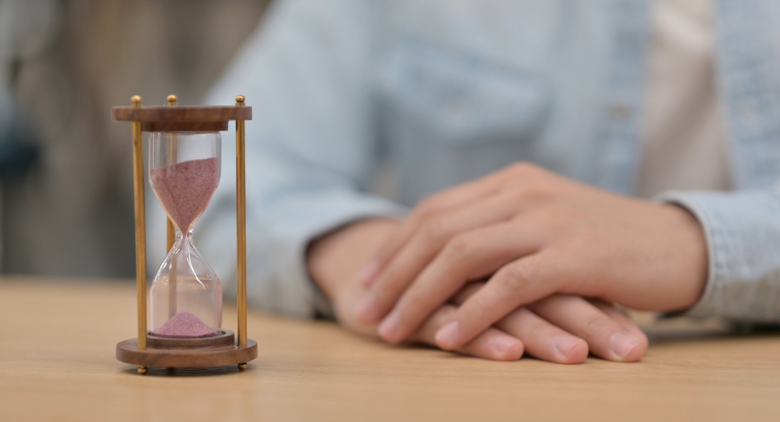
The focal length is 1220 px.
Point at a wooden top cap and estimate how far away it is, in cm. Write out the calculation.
Position in the image: (181, 116)
Edge pixels: (110, 116), (251, 117)
Apparent size = √((251 - 110)² + (117 - 116)²) = 141 px
Real size ≈ 5.6 cm
Depth = focal length · real size / apparent size = 1220 · 5.6 / 141 = 48.5 cm
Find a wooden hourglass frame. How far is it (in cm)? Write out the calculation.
Position in the image: (225, 338)
Edge pixels: (171, 95), (188, 366)
Apparent size = √((188 - 171)² + (366 - 95)²) = 272 px
Real size ≈ 11.0 cm
Depth = focal length · real size / apparent size = 1220 · 11.0 / 272 = 49.3 cm
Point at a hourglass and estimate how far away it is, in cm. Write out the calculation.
Position in the image: (184, 265)
Edge pixels: (175, 97), (188, 366)
Apparent size = √((188 - 175)² + (366 - 97)²) = 269 px
Real size ≈ 11.1 cm
Depth = focal length · real size / apparent size = 1220 · 11.1 / 269 = 50.3 cm
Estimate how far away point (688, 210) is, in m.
0.610
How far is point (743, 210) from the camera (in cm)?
60.7
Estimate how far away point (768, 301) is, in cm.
60.6
